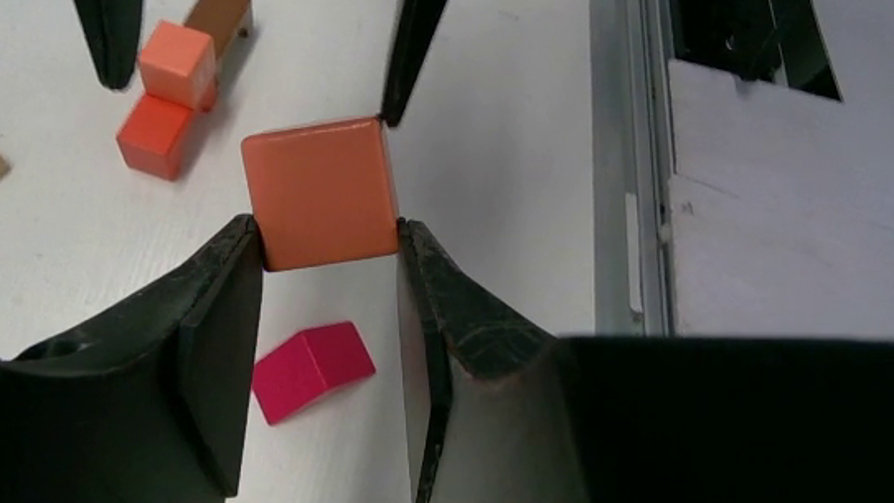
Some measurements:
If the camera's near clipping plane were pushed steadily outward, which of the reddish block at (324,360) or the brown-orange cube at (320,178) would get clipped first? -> the brown-orange cube
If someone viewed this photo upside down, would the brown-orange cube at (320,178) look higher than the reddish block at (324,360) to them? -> no
